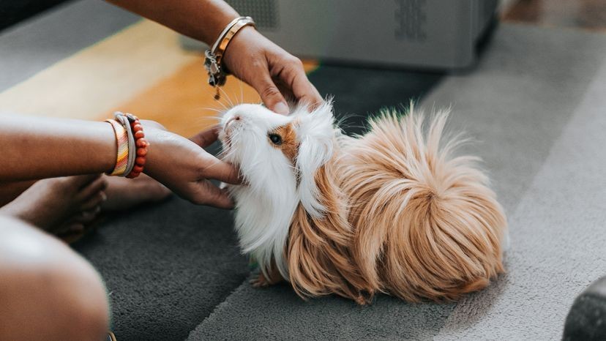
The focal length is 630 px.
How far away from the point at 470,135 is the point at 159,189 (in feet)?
2.31

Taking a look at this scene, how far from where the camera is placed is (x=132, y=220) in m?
1.22

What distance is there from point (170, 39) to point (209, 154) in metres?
1.28

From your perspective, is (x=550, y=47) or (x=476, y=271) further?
(x=550, y=47)

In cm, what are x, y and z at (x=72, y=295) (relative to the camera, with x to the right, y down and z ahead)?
(-21, 11, 57)

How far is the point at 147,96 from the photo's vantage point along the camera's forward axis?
5.75 ft

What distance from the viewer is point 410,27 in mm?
1753

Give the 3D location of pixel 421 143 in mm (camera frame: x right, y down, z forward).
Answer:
(180, -42, 952)

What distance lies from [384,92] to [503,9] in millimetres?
787

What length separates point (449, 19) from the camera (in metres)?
1.71

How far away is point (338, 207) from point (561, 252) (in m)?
0.41

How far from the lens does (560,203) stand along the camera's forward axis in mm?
1162

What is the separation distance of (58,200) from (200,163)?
1.12 ft

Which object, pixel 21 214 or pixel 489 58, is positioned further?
pixel 489 58

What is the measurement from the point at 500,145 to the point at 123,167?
87 cm

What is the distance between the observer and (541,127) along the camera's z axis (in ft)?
4.75

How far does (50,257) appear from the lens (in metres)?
0.56

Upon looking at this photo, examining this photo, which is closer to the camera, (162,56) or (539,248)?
(539,248)

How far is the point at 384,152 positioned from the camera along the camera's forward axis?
0.93 m

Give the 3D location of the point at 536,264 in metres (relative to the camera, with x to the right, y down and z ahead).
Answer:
(0.38, 0.15, 1.01)

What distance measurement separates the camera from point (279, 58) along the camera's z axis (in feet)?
3.29
